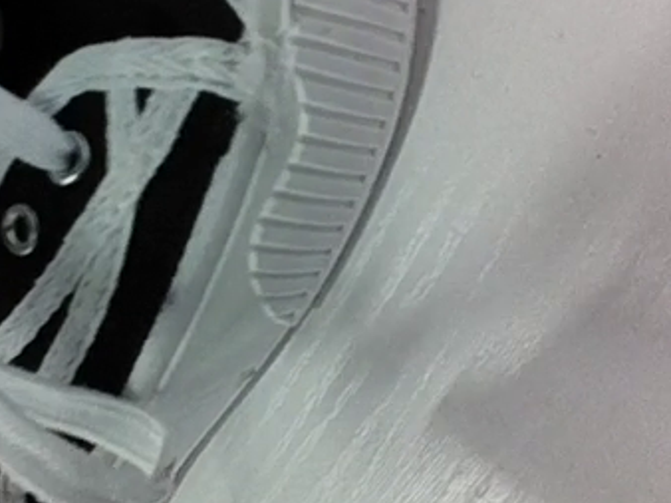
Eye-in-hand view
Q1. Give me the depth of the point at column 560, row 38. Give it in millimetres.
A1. About 102 millimetres from the camera.

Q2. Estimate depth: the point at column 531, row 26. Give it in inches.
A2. The camera is 4.1 inches from the point at column 531, row 26.

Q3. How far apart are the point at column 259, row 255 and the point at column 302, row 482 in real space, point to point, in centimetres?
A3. It comes to 5.8 centimetres.

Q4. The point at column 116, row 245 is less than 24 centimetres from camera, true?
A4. yep

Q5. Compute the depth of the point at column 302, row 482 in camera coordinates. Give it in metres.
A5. 0.137 metres.

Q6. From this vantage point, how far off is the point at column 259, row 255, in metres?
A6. Looks like 0.104 metres.

